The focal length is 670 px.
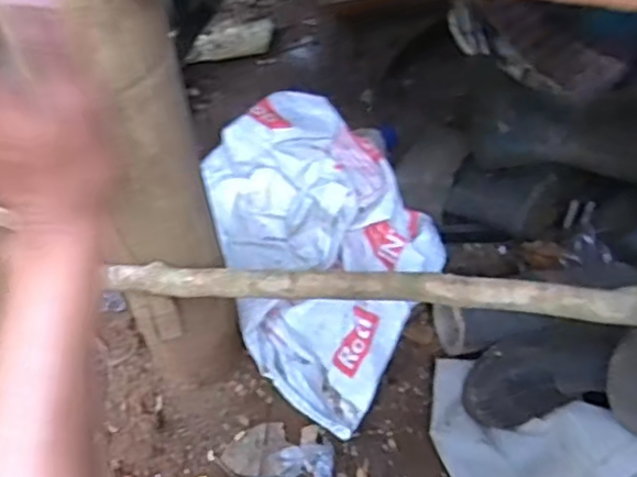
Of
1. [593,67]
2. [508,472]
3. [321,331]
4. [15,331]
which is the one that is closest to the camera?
[15,331]

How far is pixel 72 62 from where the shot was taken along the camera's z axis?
461 mm

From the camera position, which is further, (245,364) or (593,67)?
(593,67)

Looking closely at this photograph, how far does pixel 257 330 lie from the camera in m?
0.871

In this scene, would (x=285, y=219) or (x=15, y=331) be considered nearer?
(x=15, y=331)

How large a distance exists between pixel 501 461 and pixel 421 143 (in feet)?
1.695

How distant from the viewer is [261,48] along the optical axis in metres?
1.313

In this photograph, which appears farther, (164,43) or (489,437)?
(489,437)

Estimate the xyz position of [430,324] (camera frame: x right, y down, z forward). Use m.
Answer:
(0.155, 0.119, 0.936)

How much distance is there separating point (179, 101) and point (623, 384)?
1.794ft

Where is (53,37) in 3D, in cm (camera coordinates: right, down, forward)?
(-17.6, -13.4, 44.6)

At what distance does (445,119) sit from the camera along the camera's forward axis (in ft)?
3.796

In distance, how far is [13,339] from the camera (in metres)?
0.298

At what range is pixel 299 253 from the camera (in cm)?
85.4

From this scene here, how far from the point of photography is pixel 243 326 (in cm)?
86.9

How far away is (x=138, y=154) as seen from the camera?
0.543m

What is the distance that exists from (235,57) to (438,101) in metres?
0.409

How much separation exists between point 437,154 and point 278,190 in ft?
1.012

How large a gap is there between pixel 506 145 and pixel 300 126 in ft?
0.954

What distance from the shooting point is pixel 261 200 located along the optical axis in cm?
89.2

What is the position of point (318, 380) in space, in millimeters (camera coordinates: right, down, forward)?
(0, 182, 860)

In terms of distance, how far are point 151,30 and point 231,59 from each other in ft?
2.834

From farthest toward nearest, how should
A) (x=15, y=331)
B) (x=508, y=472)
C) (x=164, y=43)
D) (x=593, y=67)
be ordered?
(x=593, y=67), (x=508, y=472), (x=164, y=43), (x=15, y=331)
